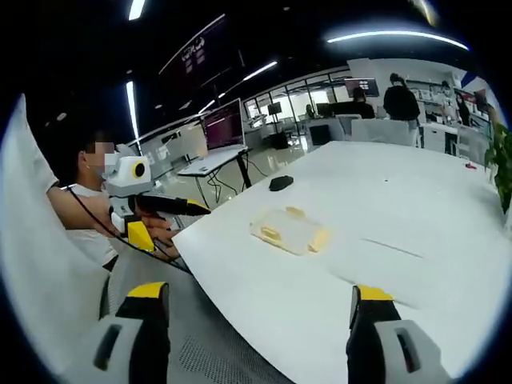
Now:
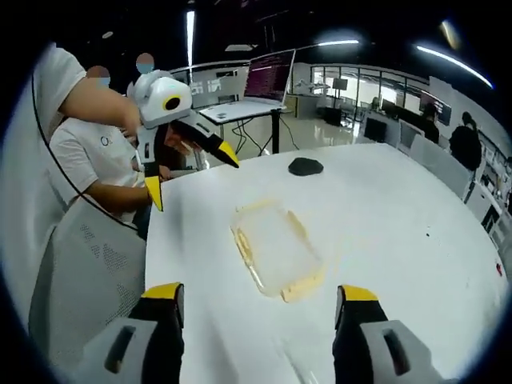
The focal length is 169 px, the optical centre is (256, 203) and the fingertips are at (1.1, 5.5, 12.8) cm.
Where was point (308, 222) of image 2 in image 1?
[303, 207]
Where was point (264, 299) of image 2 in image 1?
[301, 257]
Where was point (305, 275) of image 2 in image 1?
[316, 234]
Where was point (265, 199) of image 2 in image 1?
[265, 211]
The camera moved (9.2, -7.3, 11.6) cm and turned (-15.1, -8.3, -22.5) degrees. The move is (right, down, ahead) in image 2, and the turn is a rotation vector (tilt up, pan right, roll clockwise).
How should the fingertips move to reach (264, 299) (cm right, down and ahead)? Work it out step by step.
Match in image 1: (301, 257)
Lens distortion: too large to triangulate
Estimated depth ~ 20.5 cm
Right of the camera ~ 1.0 cm
Down from the camera ~ 13.1 cm
From the fingertips = (right, down, depth) - fingertips = (1.0, 13.1, 20.5) - (1.1, 5.5, 12.8) = (-0.1, 7.6, 7.7) cm
Would closing now pinch that exact spot? no
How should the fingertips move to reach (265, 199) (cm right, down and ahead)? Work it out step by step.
Match in image 1: (265, 211)
Lens distortion: small
Without the rotation = (265, 211) rotated by (15.1, 8.3, 22.5) degrees = (295, 175)
Disparity in x = 295 - 265 = 30 px
Pixels from centre = 295 - 256 = 39 px
Depth = (focal length * move right - pixels from centre * move ahead) / disparity = (169 * 9.2 - 39 * 11.6) / 30 = (1554.8 - 452.4) / 30 = 1102.4 / 30 = 36.7 cm
Right of the camera ~ 1.8 cm
Down from the camera ~ -0.9 cm
From the fingertips = (right, down, depth) - fingertips = (1.8, -0.9, 36.7) - (1.1, 5.5, 12.8) = (0.7, -6.4, 23.9) cm
Would closing now pinch that exact spot? no
